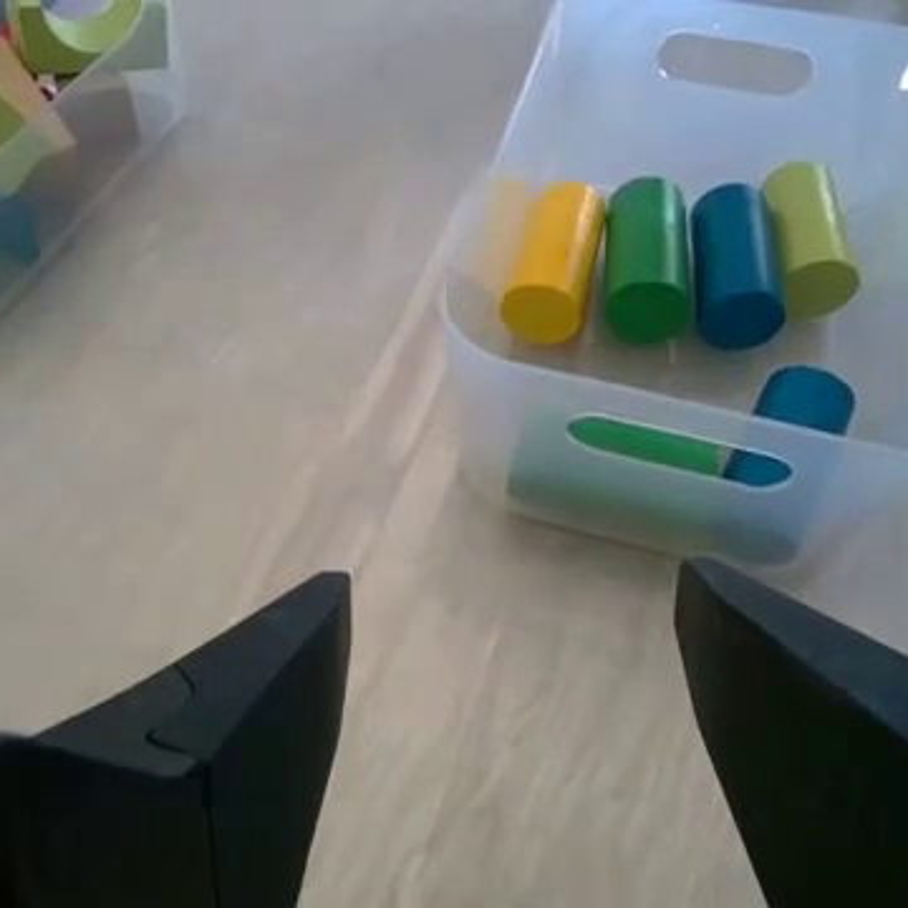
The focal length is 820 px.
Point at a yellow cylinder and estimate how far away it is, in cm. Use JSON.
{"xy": [551, 281], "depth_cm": 28.4}
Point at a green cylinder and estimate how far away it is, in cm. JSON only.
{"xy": [646, 223], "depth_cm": 29.9}
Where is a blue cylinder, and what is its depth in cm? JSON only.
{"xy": [732, 223], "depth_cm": 29.9}
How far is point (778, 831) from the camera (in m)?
0.080
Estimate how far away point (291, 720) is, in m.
0.076
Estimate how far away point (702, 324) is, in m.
0.294
